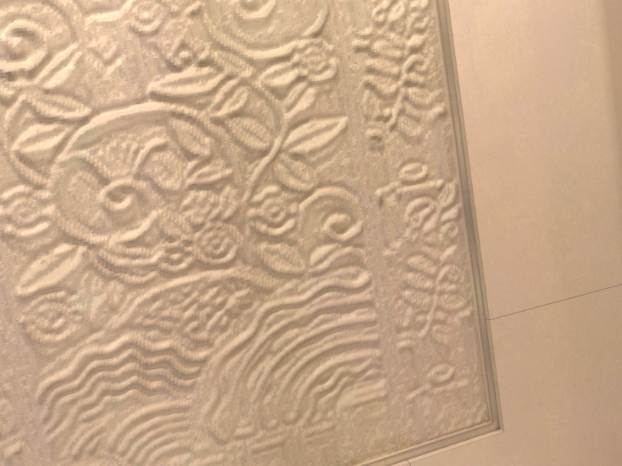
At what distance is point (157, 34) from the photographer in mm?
1149

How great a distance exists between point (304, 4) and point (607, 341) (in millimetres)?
947

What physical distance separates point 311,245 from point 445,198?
0.95ft

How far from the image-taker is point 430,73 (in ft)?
4.27

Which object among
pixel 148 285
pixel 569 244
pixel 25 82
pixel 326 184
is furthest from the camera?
pixel 569 244

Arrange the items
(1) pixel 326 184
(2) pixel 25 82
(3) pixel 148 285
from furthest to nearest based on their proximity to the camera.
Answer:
(1) pixel 326 184 → (3) pixel 148 285 → (2) pixel 25 82

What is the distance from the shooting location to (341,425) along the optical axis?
51.3 inches

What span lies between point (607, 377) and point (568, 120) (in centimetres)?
56

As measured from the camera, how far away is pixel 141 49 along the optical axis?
3.76 feet

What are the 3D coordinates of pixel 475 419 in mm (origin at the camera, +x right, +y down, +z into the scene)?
(340, 387, 1390)

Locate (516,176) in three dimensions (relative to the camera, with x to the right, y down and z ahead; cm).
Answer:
(41, -11, 135)

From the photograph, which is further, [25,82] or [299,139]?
[299,139]

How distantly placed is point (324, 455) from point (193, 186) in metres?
0.57

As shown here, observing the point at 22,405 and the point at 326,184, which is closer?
the point at 22,405

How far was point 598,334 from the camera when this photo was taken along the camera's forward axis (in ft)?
4.72

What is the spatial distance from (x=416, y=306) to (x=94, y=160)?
0.65 meters

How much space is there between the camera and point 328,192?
1.26m

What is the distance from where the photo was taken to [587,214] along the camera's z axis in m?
1.40

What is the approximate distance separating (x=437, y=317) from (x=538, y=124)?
44 cm

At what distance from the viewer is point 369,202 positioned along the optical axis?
1.29 m

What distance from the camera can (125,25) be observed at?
1133 mm

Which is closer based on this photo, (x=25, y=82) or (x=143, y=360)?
(x=25, y=82)

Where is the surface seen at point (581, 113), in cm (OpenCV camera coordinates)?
(56, -25, 138)
